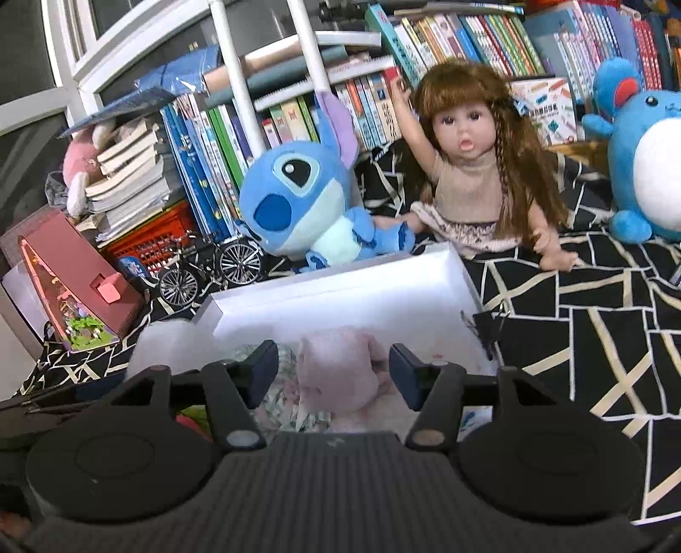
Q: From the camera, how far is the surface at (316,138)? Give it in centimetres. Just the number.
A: 41.6
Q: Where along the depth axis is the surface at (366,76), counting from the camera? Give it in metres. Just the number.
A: 0.364
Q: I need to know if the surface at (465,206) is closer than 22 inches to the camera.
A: Yes.
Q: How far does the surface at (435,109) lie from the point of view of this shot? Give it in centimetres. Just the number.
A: 27.0
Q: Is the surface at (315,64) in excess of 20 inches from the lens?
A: No.
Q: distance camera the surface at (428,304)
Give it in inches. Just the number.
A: 11.3
